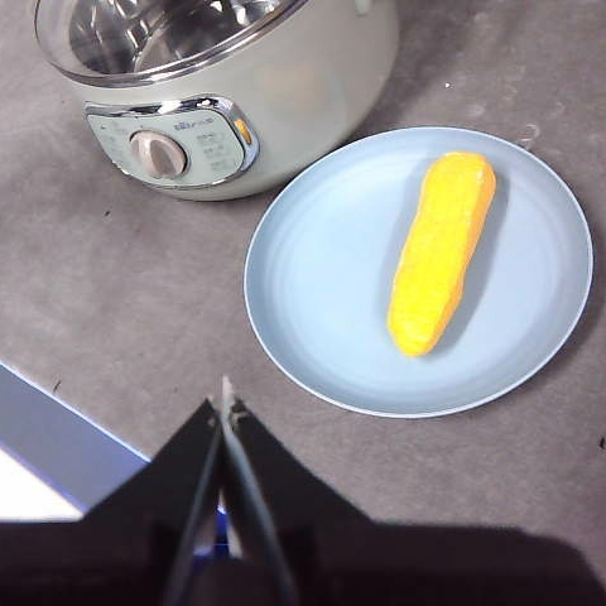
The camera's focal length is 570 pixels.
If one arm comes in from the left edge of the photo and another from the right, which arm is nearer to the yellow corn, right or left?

right

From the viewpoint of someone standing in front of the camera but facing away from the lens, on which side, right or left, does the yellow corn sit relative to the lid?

right

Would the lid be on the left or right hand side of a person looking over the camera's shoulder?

left

